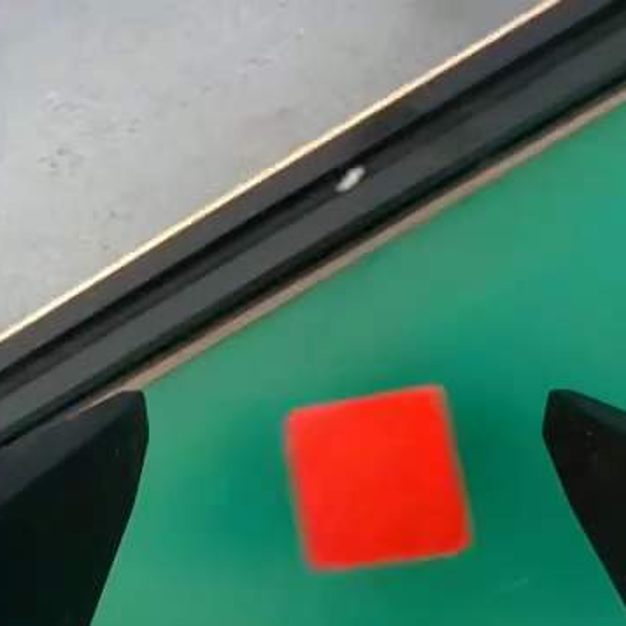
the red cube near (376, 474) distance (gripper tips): 1 cm
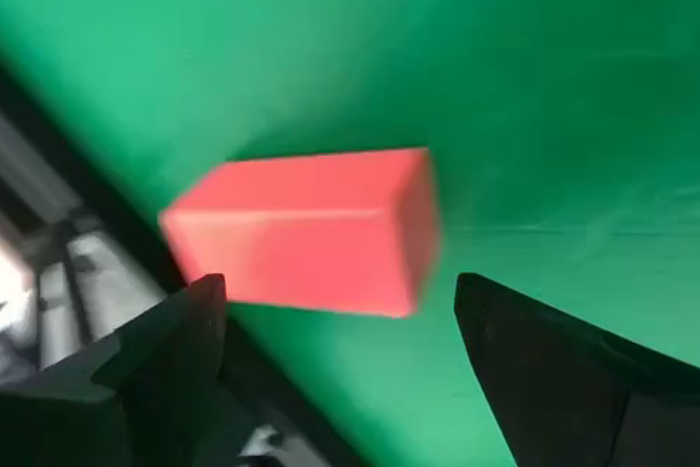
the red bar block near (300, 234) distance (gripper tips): 2 cm
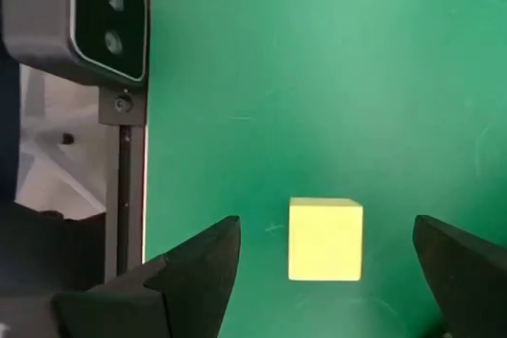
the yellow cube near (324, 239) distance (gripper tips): 2 cm
